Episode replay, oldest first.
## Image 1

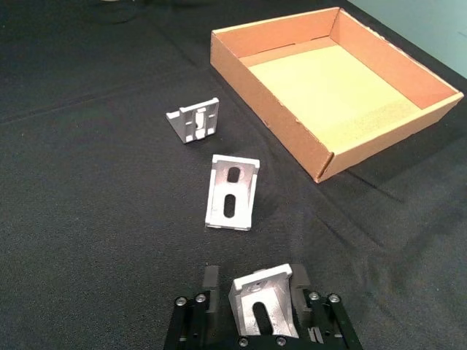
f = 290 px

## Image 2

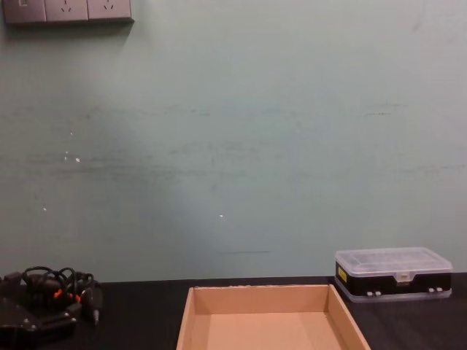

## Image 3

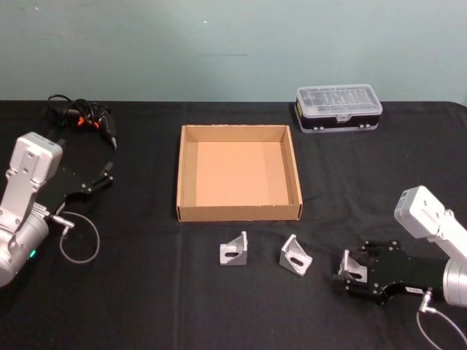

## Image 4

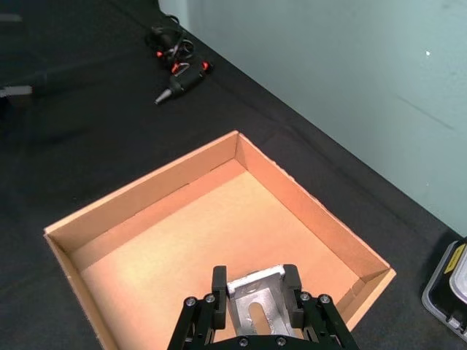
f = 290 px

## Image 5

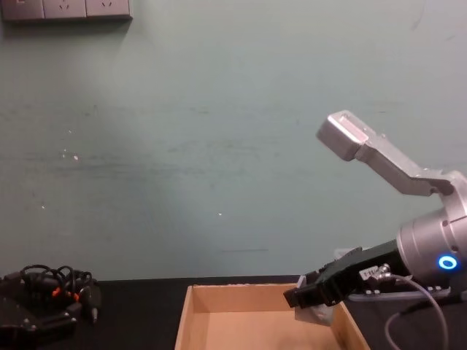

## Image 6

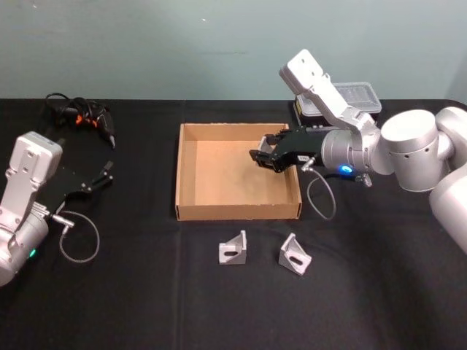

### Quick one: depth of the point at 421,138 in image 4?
55.2cm

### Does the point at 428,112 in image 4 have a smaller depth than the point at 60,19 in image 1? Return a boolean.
False

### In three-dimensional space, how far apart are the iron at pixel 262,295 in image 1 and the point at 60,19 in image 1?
40.7cm

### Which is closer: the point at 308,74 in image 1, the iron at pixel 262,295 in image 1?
The iron at pixel 262,295 in image 1

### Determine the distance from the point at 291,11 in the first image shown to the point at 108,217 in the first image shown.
42.3cm

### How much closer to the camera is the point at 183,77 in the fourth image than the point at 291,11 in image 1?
6.1cm

